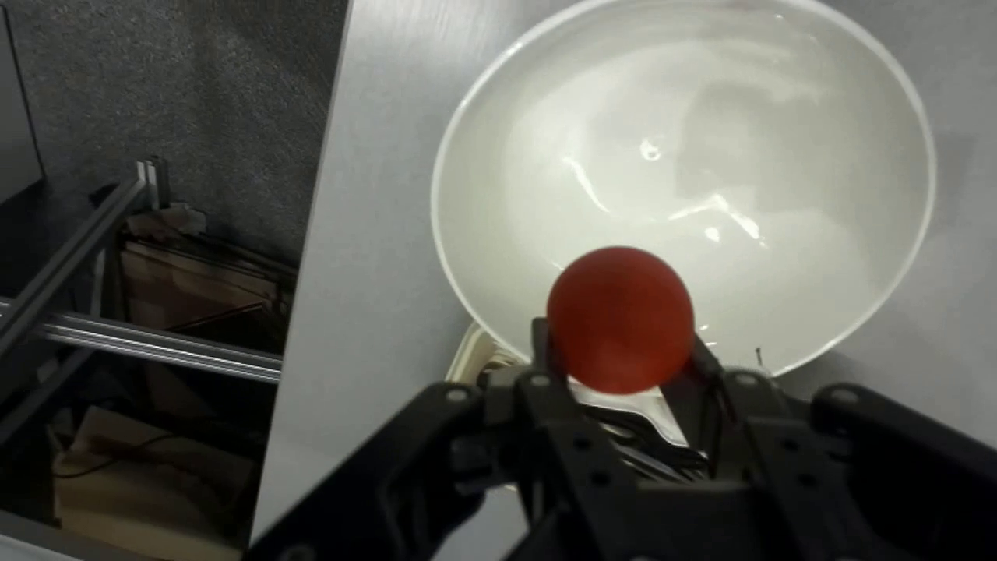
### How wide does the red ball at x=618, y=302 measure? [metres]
about 0.037 metres

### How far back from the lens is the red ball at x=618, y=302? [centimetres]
about 14.6 centimetres

